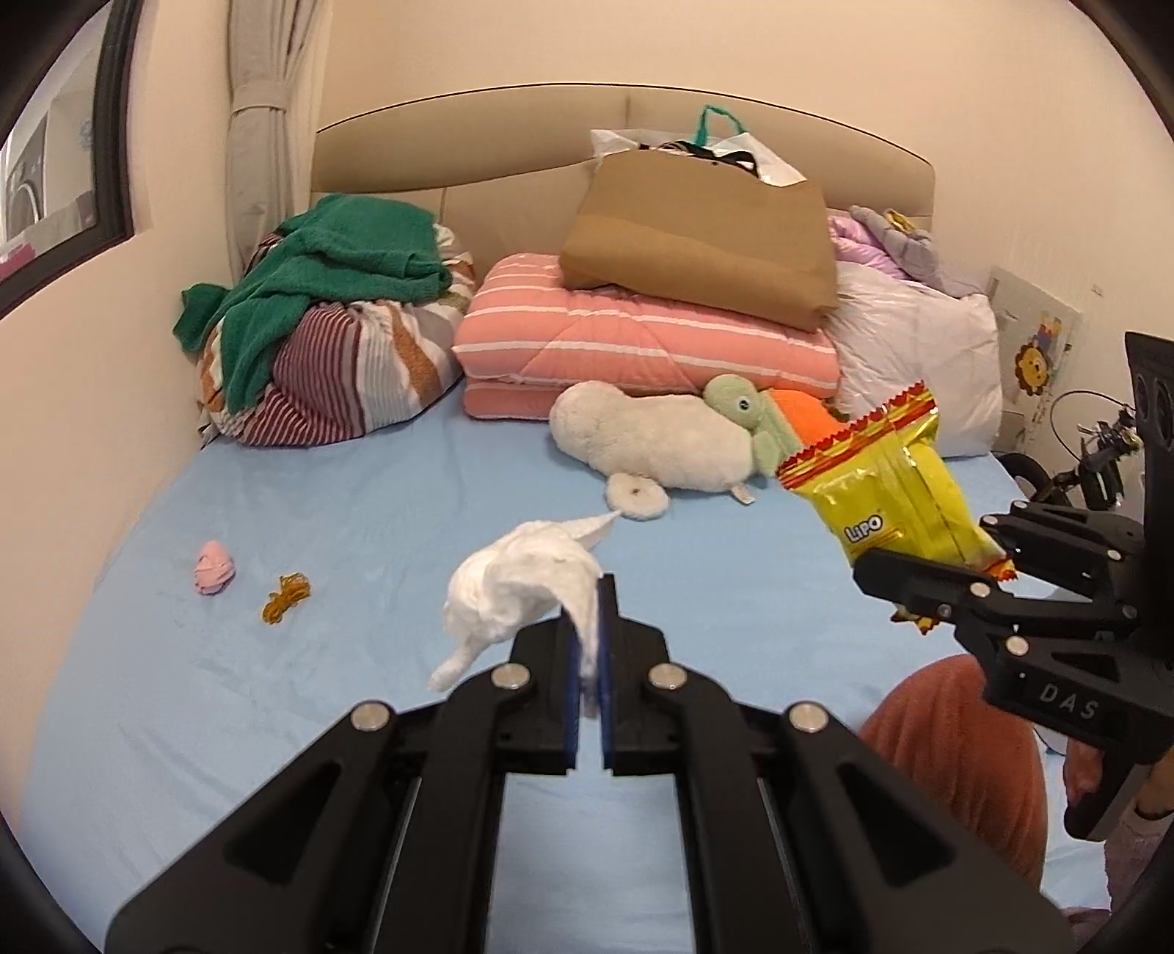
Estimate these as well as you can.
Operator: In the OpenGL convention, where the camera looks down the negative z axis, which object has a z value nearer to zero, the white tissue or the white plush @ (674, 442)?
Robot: the white tissue
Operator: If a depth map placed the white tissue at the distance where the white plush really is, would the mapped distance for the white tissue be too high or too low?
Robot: too high
